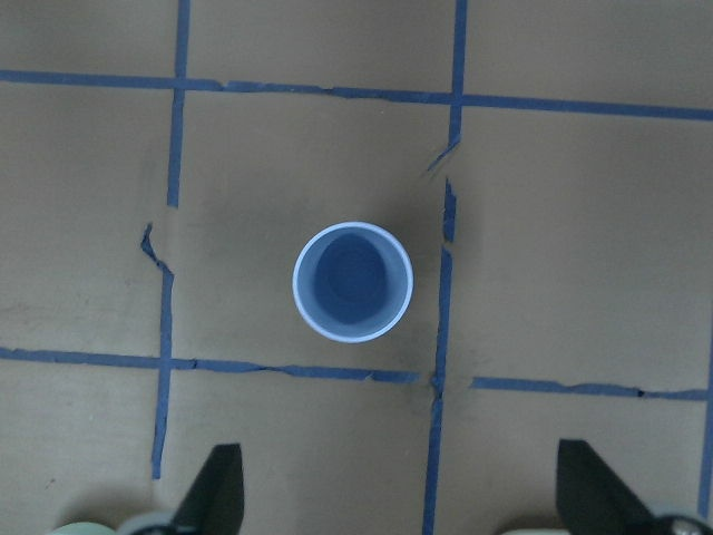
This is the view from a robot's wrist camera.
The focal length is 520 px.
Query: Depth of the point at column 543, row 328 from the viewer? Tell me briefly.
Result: Somewhere near 0.446 m.
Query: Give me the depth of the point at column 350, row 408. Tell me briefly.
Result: Roughly 0.448 m.
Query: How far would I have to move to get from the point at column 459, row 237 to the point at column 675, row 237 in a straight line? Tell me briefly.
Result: Looks like 0.185 m.
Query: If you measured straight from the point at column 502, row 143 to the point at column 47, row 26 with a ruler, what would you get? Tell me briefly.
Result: approx 0.401 m
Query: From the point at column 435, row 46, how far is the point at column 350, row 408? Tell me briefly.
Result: Estimated: 0.318 m.
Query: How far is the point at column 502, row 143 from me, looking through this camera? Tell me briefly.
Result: Depth: 0.441 m.
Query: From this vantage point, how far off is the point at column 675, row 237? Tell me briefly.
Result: The depth is 0.443 m.
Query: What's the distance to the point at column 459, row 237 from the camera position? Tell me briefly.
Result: Looks like 0.444 m.
